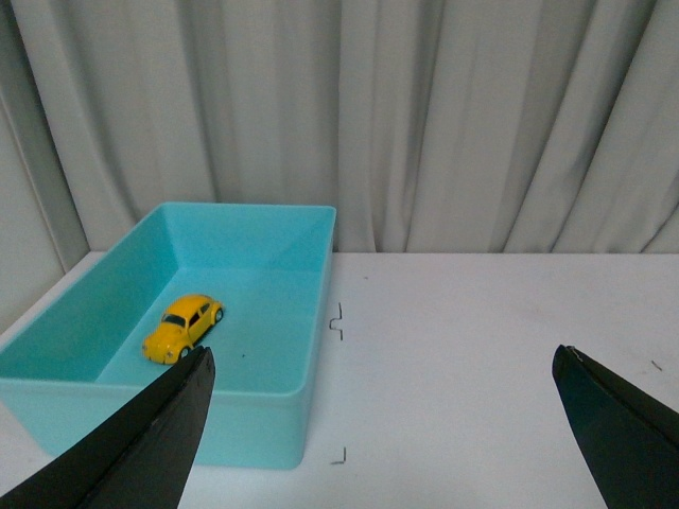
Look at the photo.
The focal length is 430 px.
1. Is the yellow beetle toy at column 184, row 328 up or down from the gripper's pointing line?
down
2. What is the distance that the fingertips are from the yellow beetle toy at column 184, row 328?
37.3 cm
